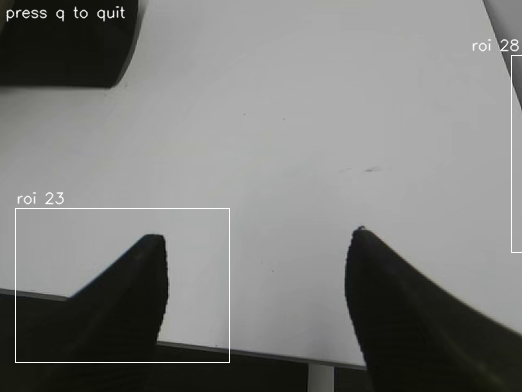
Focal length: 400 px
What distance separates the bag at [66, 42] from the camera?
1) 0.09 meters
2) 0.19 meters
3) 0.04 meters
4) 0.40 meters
4)

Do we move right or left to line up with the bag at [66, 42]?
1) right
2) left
2)

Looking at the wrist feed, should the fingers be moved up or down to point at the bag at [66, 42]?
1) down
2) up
2)

